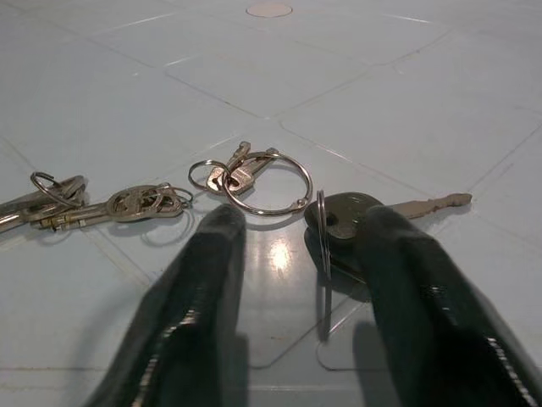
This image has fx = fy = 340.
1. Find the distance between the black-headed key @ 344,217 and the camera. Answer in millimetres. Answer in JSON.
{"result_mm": 124}
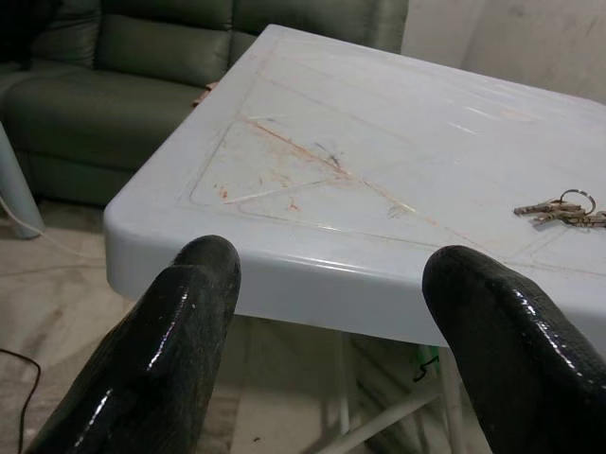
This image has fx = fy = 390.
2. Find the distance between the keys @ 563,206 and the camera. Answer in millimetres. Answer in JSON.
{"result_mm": 287}
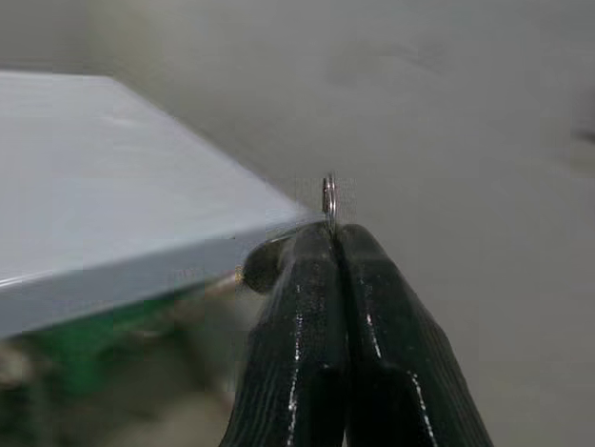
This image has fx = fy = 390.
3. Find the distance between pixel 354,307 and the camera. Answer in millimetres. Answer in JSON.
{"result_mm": 67}
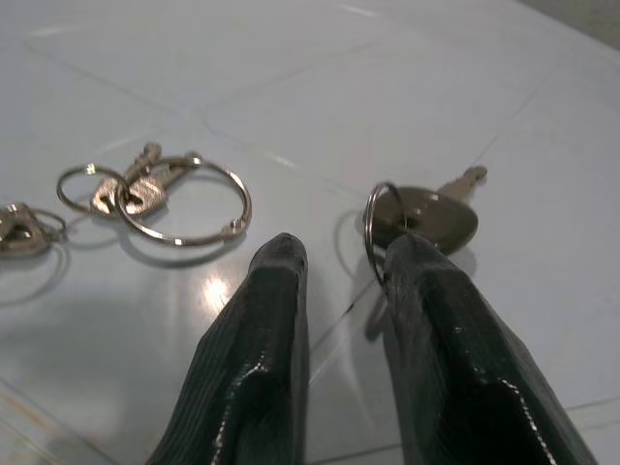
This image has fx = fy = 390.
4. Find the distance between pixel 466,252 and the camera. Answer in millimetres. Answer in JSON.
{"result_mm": 133}
